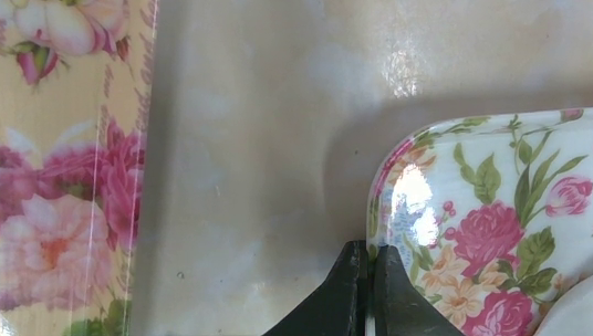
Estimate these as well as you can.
Depth of the point at (x=238, y=190) from the viewer (centimeters)? Round it. Use a full sentence. -> The point at (x=238, y=190) is at a depth of 14 centimetres.
How far is the point at (x=127, y=143) from where the picture was taken (centimeters)? Round it. Use a full sentence. -> Seen from the camera, the point at (x=127, y=143) lies at a depth of 11 centimetres.
the point at (x=428, y=73) further than 9 centimetres from cam
(yes/no) -> yes
depth of the point at (x=411, y=139)
(in centimeters) Round it. Use a full sentence. -> The depth of the point at (x=411, y=139) is 13 centimetres.
How far into the scene is the point at (x=434, y=46), counting from the camera (centimeters)? Round it. Use a full sentence. -> The point at (x=434, y=46) sits 13 centimetres from the camera.
Compute the norm of the vector from the point at (x=428, y=73) to the point at (x=411, y=139). (in centimeters) Round it. Use a full sentence. -> The segment joining the point at (x=428, y=73) and the point at (x=411, y=139) has a length of 2 centimetres.
